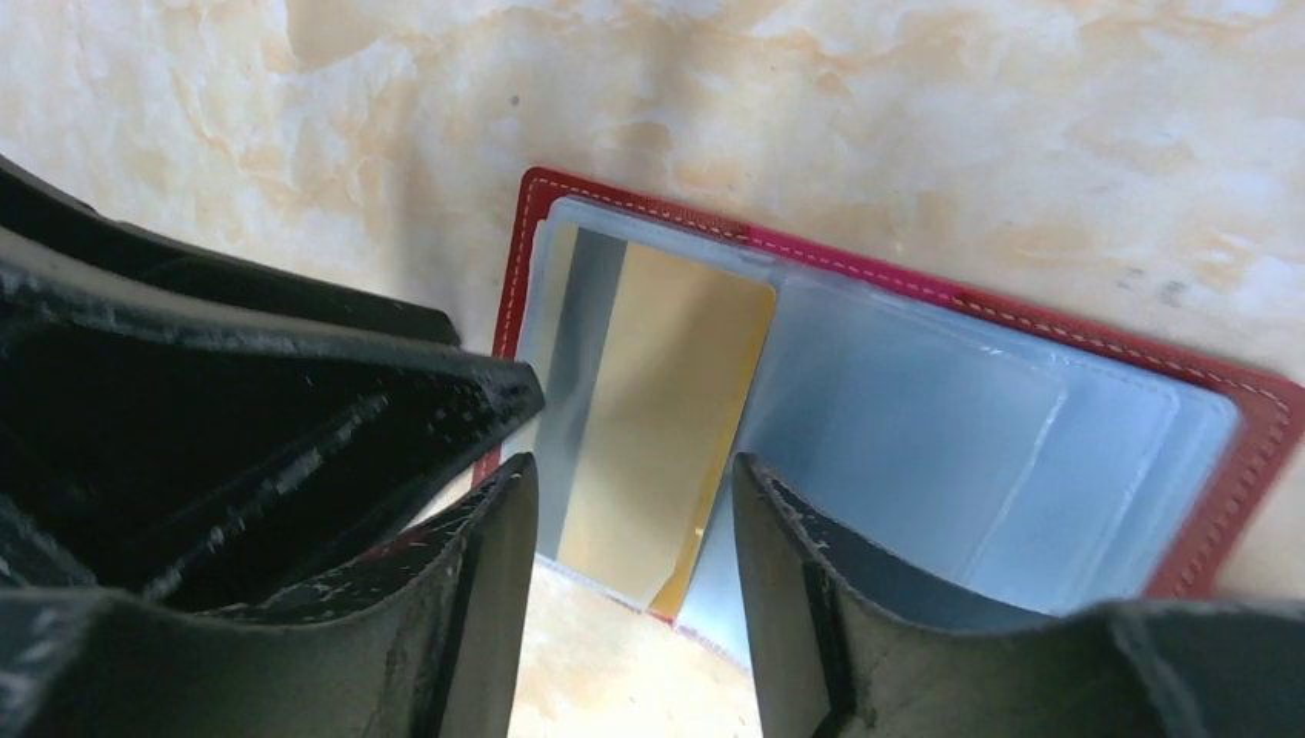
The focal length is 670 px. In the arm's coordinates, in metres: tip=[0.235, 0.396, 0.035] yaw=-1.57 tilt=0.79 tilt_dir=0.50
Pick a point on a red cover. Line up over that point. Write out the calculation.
Red cover: at (1265, 395)
Going straight down, the gripper lands at: (657, 450)
Gap right in the image ≈ 0.113 m
Gap up in the image ≈ 0.024 m
Image right, in the arm's axes = (cos(yaw), sin(yaw)) = (cos(-1.57), sin(-1.57)) = (0.001, -1.000)
Image up, in the arm's axes = (-sin(yaw), cos(yaw)) = (1.000, 0.001)
Move = gap right × image right + gap up × image up = 0.113 × (0.001, -1.000) + 0.024 × (1.000, 0.001) = (0.024, -0.113) m
Goal = tip + move = (0.235, 0.396) + (0.024, -0.113) = (0.259, 0.283) m
Distance to move = √(0.024² + (-0.113)²) = 0.116 m
Lined up to begin with (within 0.02 m)? 0.116 ≥ 0.02, so no
